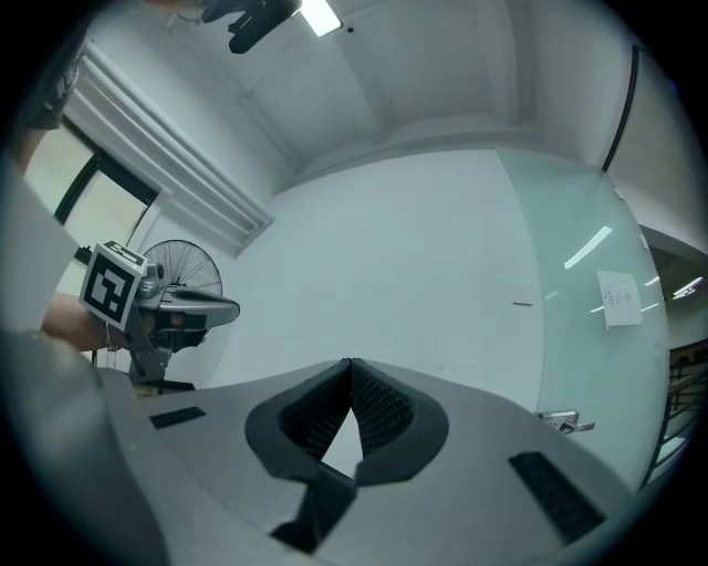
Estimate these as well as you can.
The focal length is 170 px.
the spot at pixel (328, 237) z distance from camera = 108.0 cm.
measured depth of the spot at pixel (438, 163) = 93.3 cm.
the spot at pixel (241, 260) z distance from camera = 157.9 cm.
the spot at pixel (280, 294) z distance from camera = 105.6 cm.
